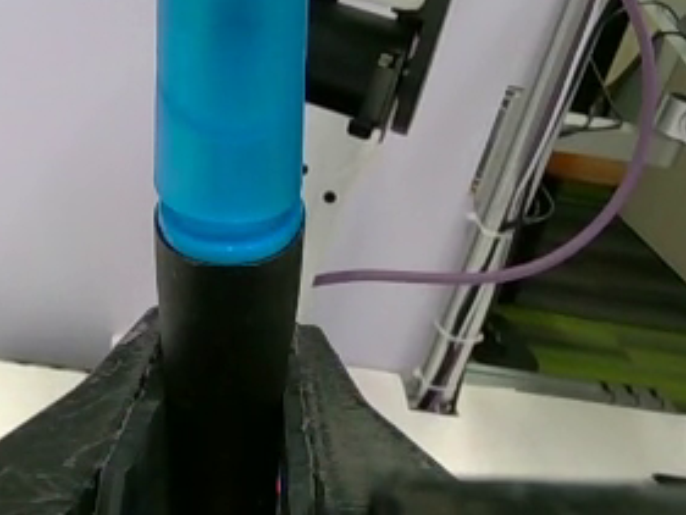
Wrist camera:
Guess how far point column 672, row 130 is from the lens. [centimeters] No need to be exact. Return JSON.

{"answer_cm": 89}

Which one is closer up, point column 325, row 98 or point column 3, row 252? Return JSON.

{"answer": "point column 325, row 98"}

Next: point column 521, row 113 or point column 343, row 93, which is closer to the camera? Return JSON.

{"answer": "point column 343, row 93"}

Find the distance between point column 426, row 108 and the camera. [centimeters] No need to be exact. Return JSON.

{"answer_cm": 79}

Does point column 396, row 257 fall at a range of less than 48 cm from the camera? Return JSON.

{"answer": false}

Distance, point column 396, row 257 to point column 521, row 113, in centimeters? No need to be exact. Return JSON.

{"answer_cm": 17}

